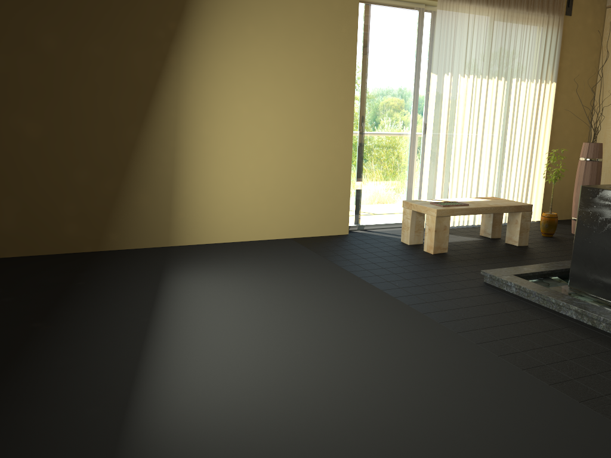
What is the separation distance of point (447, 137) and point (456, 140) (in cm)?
13

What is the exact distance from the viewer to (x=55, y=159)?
414cm

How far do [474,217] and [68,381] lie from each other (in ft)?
15.5

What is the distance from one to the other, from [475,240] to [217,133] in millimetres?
2692

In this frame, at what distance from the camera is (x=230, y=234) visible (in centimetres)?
483

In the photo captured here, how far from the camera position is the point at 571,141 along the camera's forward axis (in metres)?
6.35

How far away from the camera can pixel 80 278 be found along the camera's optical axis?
367 centimetres

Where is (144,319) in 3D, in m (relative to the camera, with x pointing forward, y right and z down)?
(2.97, -0.90, 0.55)

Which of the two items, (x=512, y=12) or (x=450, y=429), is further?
(x=512, y=12)

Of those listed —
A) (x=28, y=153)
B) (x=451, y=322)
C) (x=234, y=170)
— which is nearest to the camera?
(x=451, y=322)

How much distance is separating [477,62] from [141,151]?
11.6 feet

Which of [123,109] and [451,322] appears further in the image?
[123,109]

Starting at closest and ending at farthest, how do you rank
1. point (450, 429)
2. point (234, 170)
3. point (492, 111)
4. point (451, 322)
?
point (450, 429) → point (451, 322) → point (234, 170) → point (492, 111)

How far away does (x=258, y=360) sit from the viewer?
98.7 inches

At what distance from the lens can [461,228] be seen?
19.1ft

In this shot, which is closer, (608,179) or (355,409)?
(355,409)

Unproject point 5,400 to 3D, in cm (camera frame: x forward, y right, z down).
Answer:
(210, -119, 71)

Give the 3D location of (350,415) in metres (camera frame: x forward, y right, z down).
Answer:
(2.06, 0.18, 0.76)

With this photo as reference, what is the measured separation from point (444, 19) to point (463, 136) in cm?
121

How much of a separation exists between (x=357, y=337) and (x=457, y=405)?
75 centimetres

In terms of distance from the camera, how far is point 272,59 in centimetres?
469

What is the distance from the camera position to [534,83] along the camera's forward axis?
5919 millimetres

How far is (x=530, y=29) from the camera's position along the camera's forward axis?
5.73 metres
